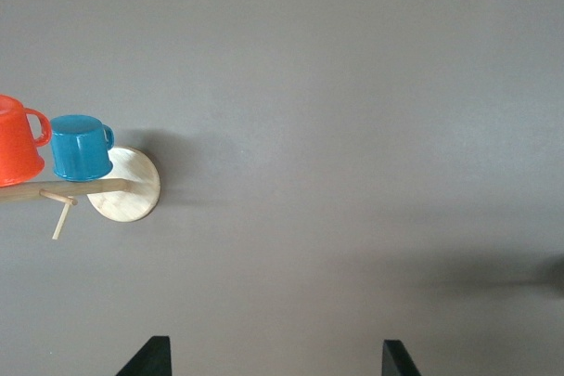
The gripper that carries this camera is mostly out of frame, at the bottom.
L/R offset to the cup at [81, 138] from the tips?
The side offset from the fingertips to the cup at [81, 138] works out to 26.8cm to the left.
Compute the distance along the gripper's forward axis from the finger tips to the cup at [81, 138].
The approach-axis offset between the TCP and the cup at [81, 138] is 30.1cm.
